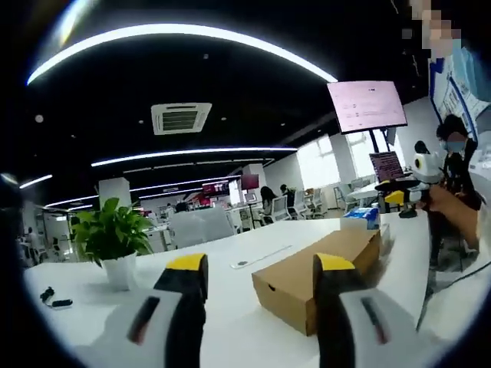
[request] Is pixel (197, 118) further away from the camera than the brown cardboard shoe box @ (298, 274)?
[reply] yes
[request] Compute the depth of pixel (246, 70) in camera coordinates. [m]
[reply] 1.86 m
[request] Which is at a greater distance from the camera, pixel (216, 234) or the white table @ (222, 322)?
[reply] pixel (216, 234)
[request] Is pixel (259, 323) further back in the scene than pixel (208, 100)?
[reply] no
